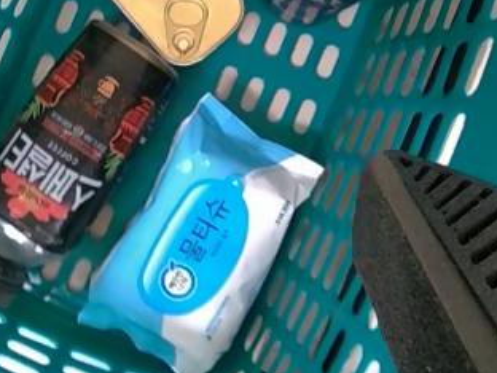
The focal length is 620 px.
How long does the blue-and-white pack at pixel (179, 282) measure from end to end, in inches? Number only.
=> 5.5
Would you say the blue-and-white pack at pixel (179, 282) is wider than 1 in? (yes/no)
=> Yes
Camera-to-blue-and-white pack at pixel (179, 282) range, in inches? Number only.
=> 13.2
